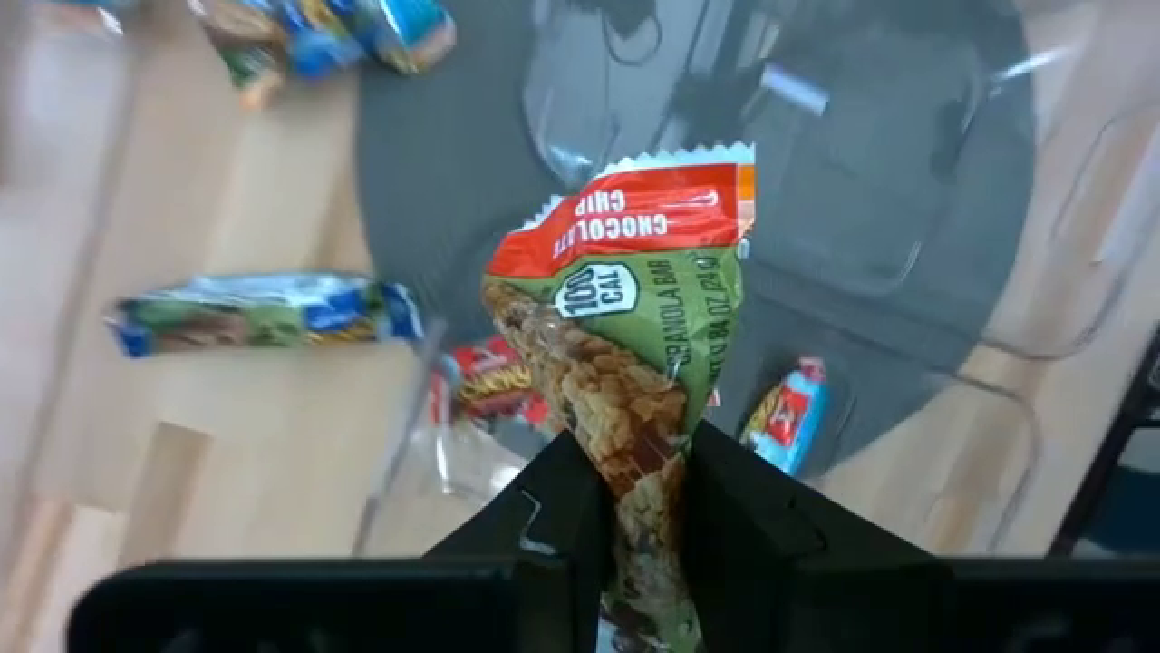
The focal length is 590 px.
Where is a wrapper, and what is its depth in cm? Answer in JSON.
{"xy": [316, 307], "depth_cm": 26.9}
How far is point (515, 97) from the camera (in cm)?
28.5
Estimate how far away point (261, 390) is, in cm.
29.1
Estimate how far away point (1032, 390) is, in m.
0.368
